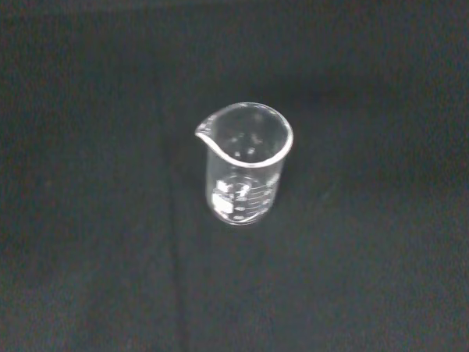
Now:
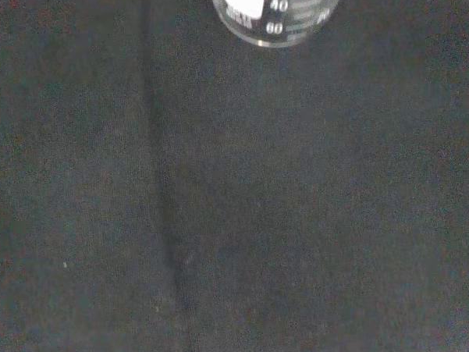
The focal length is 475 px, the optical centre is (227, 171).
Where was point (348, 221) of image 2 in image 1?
[279, 319]
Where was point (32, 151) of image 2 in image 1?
[112, 283]
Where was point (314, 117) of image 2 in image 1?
[261, 262]
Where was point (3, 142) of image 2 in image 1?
[97, 279]
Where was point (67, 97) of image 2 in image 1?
[130, 254]
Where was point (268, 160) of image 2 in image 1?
[236, 286]
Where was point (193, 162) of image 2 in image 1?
[196, 288]
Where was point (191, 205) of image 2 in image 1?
[195, 311]
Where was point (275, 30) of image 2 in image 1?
[239, 218]
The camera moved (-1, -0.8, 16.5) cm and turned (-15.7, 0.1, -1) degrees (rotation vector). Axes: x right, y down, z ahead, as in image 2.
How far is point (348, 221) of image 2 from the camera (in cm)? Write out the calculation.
In image 1: (279, 319)
Lens distortion: small
Without the rotation = (279, 319) rotated by (15.7, -0.1, 1) degrees = (274, 185)
Parallax in x = 274 - 348 = -74 px
Pixels from centre = 274 - 227 = 47 px
Depth = (focal length * move right - pixels from centre * move ahead) / parallax = (475 * (-1) - 47 * 16.5) / (-74) = (-475 - 775.5) / (-74) = -1250.5 / (-74) = 16.9 cm
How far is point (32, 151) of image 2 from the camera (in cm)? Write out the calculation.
In image 1: (112, 283)
Lens distortion: small
Without the rotation = (112, 283) rotated by (15.7, -0.1, 1) degrees = (113, 149)
Parallax in x = 113 - 32 = 81 px
Pixels from centre = 113 - 227 = -114 px
Depth = (focal length * move right - pixels from centre * move ahead) / parallax = (475 * (-1) - (-114) * 16.5) / 81 = (-475 - (-1881)) / 81 = 1406 / 81 = 17.4 cm
